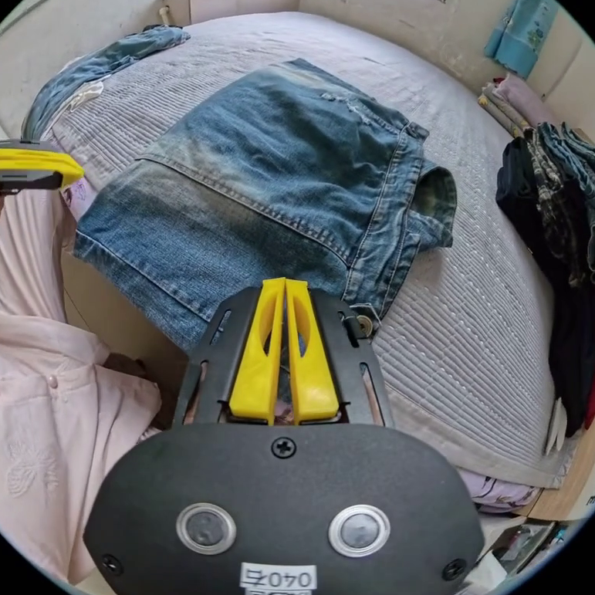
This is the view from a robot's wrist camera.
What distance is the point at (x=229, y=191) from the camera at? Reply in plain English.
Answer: Maybe 0.188 m.
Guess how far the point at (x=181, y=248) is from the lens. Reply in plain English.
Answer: It's 0.172 m away.
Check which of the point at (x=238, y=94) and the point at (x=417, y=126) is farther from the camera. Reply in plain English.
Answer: The point at (x=417, y=126) sits farther back.
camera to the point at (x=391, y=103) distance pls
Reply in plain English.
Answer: Roughly 0.381 m from the viewpoint.
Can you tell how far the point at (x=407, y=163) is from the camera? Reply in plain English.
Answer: The depth is 0.243 m.
